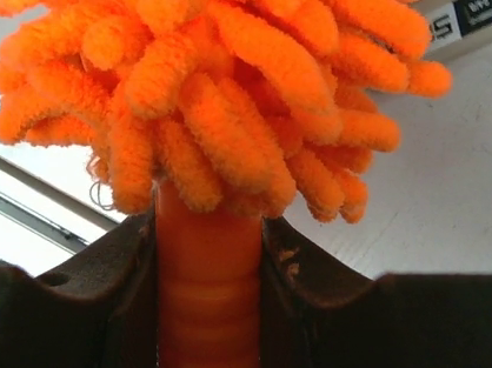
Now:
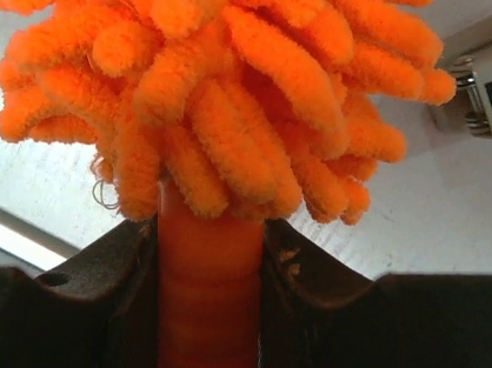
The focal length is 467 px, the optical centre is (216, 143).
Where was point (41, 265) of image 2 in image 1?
[47, 212]
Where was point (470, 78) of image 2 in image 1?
hidden
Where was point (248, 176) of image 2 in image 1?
moved
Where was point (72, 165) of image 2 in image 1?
hidden
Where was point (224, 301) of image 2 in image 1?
moved
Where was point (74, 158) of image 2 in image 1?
hidden
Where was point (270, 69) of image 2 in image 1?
moved
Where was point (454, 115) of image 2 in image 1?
hidden
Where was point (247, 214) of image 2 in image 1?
on the gripper
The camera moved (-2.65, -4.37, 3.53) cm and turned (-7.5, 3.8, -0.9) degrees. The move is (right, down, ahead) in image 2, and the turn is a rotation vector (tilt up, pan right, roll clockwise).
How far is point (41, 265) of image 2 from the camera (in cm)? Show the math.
In image 1: (47, 212)
Lens distortion: small
Corrected for the turn = (47, 212) rotated by (7.5, -3.8, 0.9) degrees = (12, 148)
Disparity in y = 148 - 265 = -117 px
Pixels from centre = 148 - 143 = 5 px
Depth = (focal length * move down - pixels from centre * move ahead) / disparity = (467 * (-4.37) - 5 * 3.53) / (-117) = (-2040.79 - 17.65) / (-117) = -2058.44 / (-117) = 17.6 cm
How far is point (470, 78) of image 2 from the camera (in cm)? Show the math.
In image 1: hidden, so can't triangulate
Estimated depth ≈ 13.5 cm
